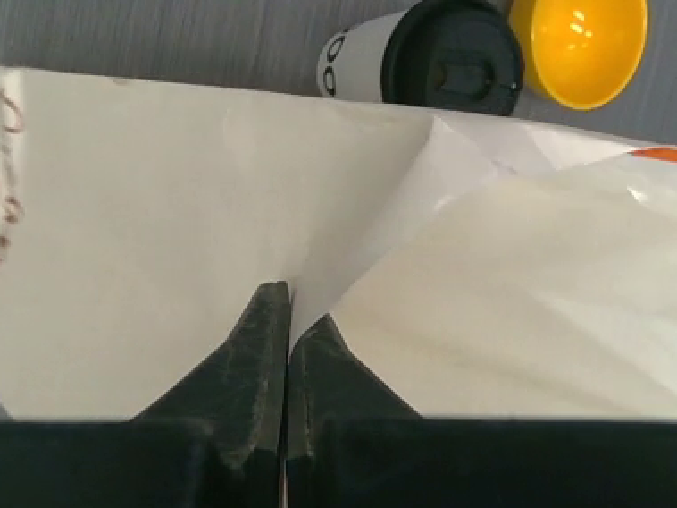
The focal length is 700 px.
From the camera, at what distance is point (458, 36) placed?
36.2 cm

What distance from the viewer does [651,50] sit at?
60.7 cm

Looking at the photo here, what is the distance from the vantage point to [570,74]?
20.75 inches

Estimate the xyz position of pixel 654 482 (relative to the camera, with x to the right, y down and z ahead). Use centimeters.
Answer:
(1.5, 1.1, 3.4)

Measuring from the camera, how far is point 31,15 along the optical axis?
1.219 ft

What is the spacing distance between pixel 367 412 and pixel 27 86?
0.31 meters

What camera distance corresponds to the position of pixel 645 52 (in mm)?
604

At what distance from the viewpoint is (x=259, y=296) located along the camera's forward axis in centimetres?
13.3

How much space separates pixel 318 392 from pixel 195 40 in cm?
37.2

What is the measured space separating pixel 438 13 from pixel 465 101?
4.8 cm

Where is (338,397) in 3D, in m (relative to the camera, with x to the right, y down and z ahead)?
(0.000, 0.017, 0.086)

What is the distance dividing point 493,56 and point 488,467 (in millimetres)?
369

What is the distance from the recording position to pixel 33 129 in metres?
0.33

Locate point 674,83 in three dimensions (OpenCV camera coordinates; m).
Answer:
(0.300, -0.153, 0.631)

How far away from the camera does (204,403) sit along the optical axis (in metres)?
0.08

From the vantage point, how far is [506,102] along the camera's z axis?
1.275 ft

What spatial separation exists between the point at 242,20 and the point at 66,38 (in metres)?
0.11
